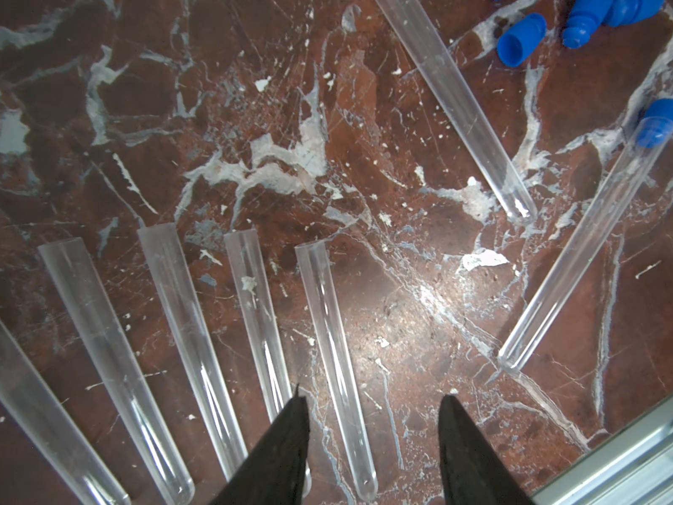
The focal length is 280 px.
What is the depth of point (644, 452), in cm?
19.7
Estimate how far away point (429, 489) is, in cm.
18.6
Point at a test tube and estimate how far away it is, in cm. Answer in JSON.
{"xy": [67, 256], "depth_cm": 14.2}
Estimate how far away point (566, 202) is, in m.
0.163
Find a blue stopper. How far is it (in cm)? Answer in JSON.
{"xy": [521, 39], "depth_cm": 13.3}
